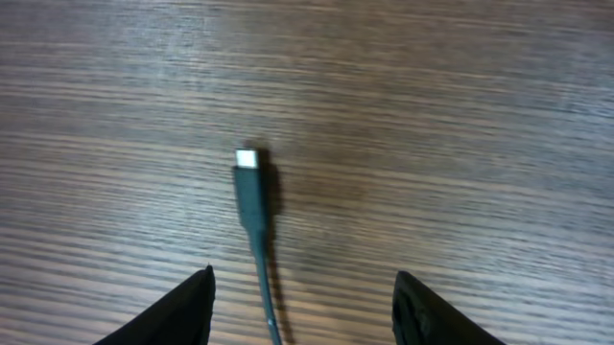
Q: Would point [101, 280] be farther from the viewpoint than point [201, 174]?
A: Yep.
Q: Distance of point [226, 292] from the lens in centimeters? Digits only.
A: 13.4
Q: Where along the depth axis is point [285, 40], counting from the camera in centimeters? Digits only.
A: 9.6
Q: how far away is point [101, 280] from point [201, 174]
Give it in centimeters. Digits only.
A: 7.9
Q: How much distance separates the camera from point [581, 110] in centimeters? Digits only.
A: 9.1
